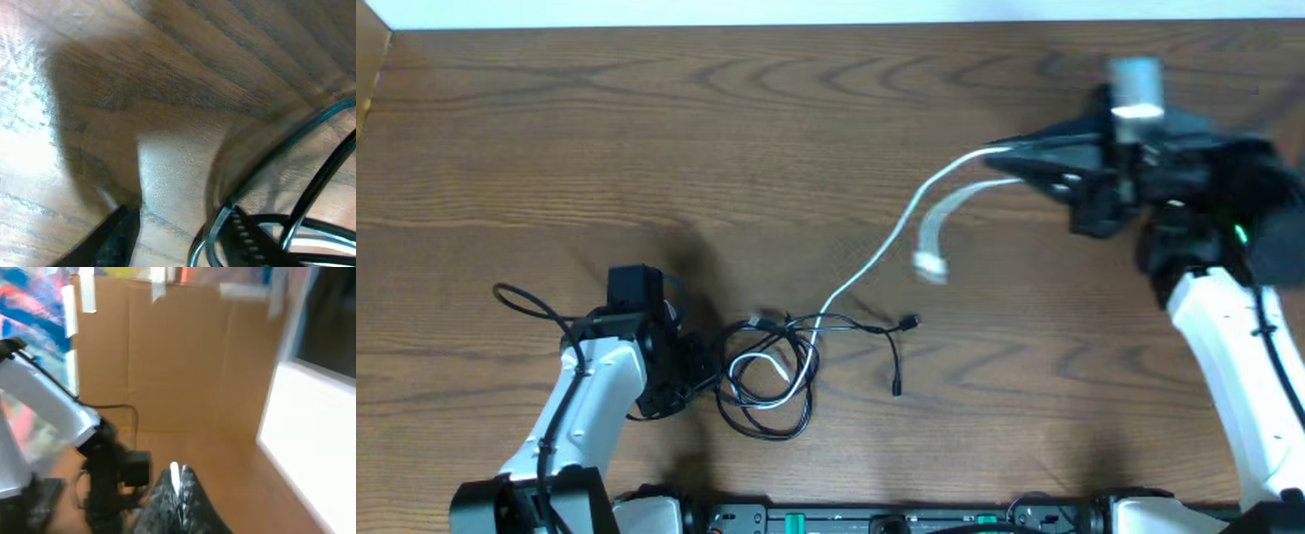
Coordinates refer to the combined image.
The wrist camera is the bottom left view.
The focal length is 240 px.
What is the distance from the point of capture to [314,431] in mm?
746

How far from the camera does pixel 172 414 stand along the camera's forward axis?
3.459ft

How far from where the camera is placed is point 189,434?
1049 mm

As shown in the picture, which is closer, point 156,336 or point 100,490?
point 100,490

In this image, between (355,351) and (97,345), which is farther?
(97,345)

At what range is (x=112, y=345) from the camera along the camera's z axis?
94.2cm

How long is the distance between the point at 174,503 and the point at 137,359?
0.931 metres

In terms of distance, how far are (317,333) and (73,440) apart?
0.955 metres

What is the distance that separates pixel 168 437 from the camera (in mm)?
1017

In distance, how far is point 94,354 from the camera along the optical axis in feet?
3.127

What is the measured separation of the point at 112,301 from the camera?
88.4 cm

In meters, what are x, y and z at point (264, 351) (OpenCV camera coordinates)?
(0.346, -0.198, 0.974)

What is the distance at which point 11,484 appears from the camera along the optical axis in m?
0.416

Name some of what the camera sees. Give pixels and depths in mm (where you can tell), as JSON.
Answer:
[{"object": "white cable", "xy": [174, 473]}, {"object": "cardboard wall", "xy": [180, 355], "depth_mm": 965}]

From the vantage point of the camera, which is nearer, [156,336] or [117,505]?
[117,505]

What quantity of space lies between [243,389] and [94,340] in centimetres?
64.1

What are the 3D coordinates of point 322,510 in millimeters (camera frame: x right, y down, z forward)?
(407, 310, 685)

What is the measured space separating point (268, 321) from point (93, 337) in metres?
0.679
